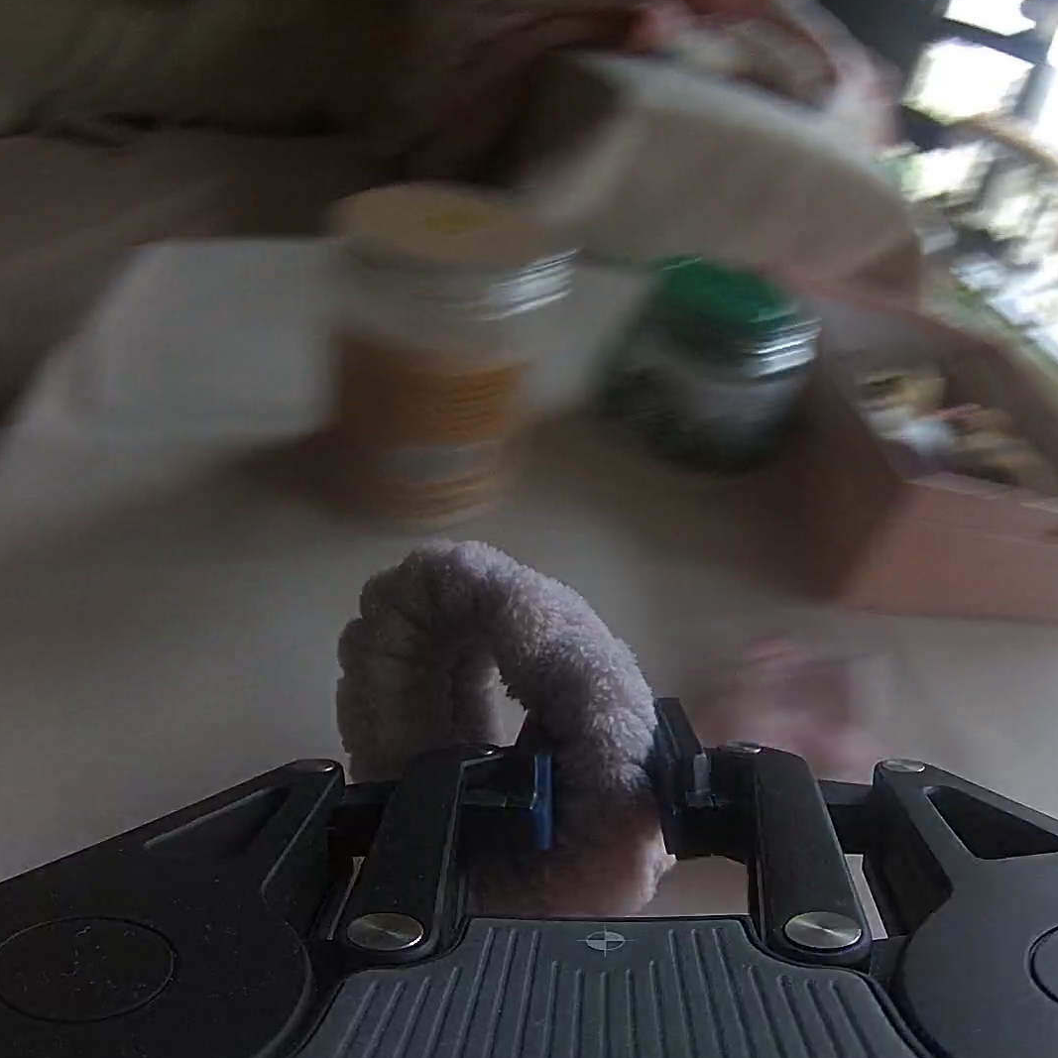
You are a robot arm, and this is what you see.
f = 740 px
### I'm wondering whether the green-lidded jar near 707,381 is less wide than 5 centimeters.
no

